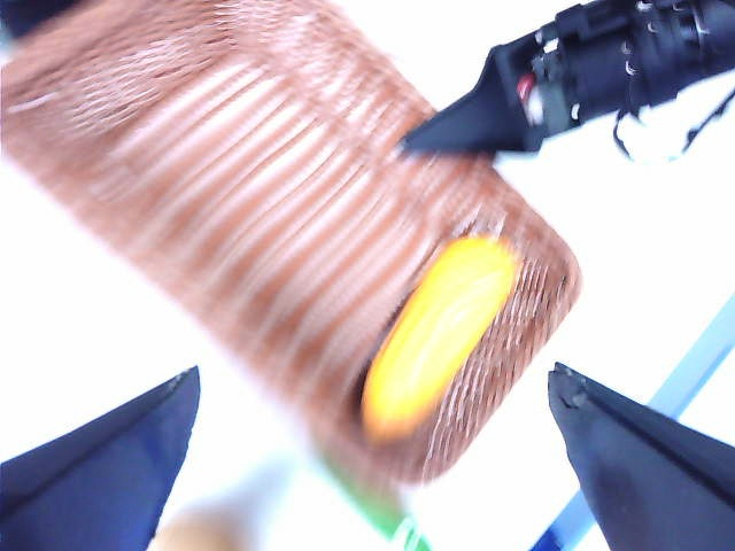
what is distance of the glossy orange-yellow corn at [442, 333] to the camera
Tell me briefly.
About 12.1 inches.
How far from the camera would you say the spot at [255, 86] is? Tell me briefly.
About 14.5 inches.
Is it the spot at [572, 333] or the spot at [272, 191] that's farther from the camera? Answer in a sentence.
It would be the spot at [572, 333].
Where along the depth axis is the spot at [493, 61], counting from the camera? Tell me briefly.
Approximately 9.8 inches.
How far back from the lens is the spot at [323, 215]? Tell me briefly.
Roughly 13.7 inches.
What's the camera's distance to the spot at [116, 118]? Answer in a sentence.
Its depth is about 12.5 inches.
